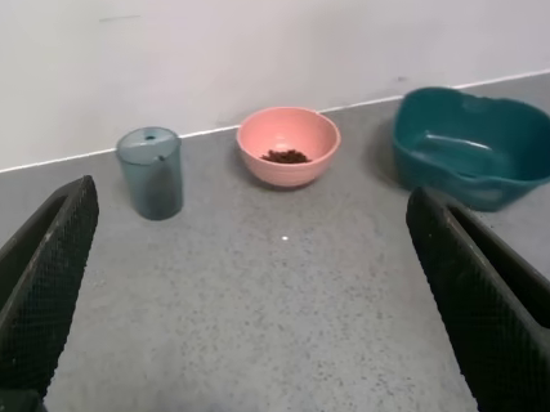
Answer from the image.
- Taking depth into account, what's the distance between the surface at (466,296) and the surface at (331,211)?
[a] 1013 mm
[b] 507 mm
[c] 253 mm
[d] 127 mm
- [b] 507 mm
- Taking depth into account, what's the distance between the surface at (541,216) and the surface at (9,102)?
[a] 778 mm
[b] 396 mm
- [a] 778 mm
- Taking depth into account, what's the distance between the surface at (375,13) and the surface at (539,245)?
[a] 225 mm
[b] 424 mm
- [b] 424 mm
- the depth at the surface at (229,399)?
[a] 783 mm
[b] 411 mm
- [b] 411 mm
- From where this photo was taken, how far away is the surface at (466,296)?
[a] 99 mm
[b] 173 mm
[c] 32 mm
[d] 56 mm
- [a] 99 mm
